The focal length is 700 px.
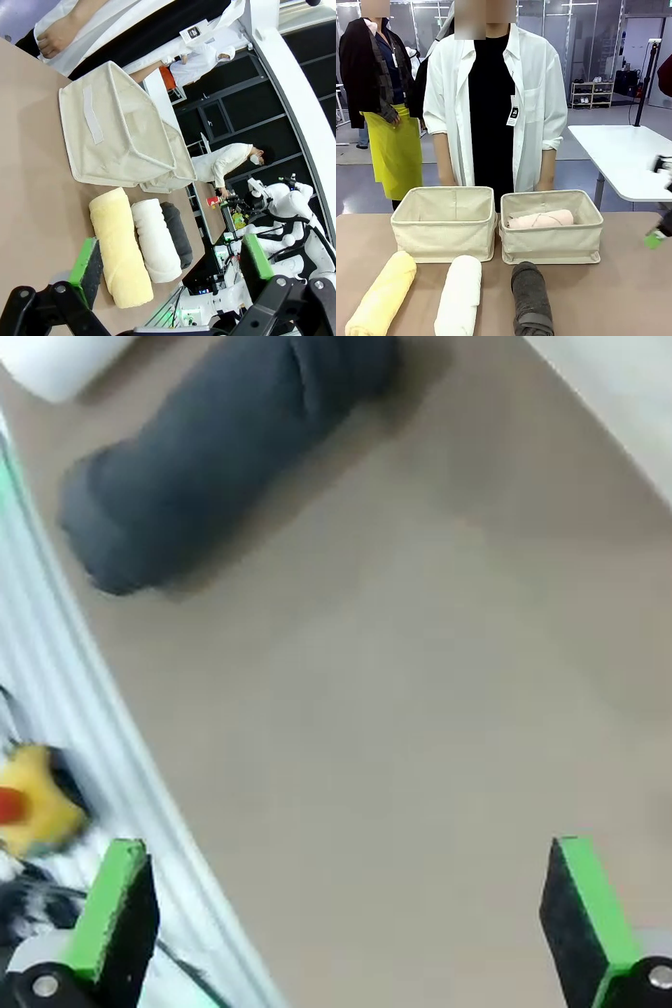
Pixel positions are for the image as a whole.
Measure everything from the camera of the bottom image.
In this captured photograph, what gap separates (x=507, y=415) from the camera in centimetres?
33.9

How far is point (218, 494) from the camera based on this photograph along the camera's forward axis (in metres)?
0.348

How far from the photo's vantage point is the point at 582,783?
0.309 m

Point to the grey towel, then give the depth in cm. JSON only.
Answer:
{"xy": [230, 429], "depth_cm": 32.6}

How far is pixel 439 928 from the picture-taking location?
12.97 inches

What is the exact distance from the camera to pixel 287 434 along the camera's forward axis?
333 millimetres

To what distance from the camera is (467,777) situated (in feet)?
1.087

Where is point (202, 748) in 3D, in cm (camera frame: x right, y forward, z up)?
(-7.6, 39.2, -4.4)

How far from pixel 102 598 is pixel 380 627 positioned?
19.1 centimetres

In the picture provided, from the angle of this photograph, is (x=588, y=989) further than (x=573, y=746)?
No

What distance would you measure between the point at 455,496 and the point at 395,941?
0.755 feet

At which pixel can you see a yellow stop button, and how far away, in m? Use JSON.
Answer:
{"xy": [28, 795], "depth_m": 0.566}

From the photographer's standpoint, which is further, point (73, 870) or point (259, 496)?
point (73, 870)

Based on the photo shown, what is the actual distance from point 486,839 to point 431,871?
32 millimetres

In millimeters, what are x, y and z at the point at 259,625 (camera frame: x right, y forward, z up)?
(-43, 384, 26)

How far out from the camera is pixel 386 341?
0.325m

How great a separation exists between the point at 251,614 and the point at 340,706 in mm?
75

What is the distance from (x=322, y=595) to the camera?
37.0cm

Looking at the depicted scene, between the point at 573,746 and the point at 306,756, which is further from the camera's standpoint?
the point at 306,756
